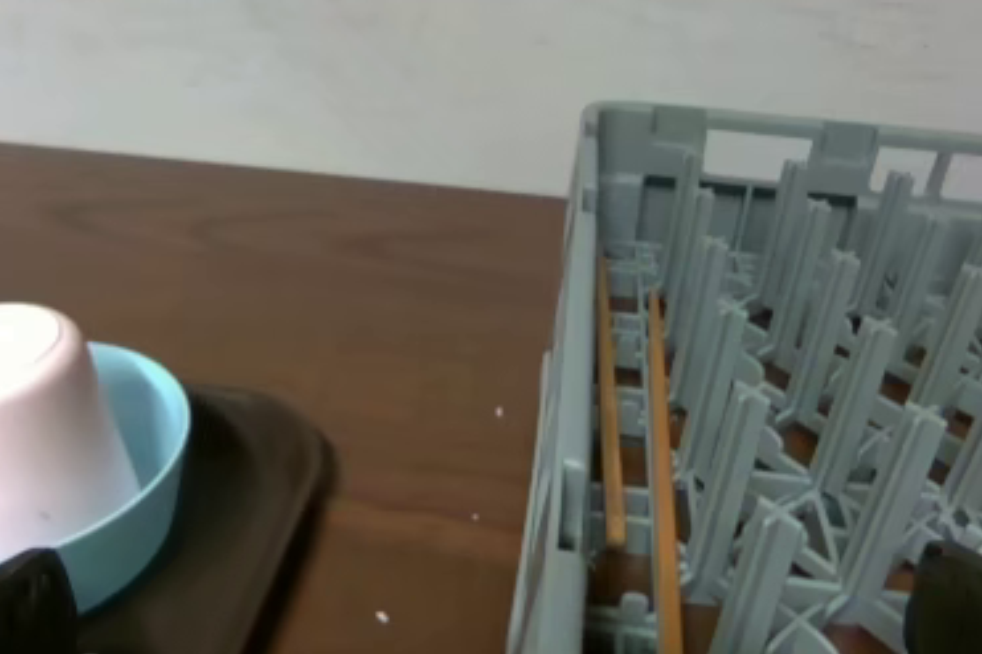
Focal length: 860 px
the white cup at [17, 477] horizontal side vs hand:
left
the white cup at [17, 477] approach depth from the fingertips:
13.9 cm
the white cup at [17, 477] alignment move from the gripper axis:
13.7 cm to the left, 8.2 cm down
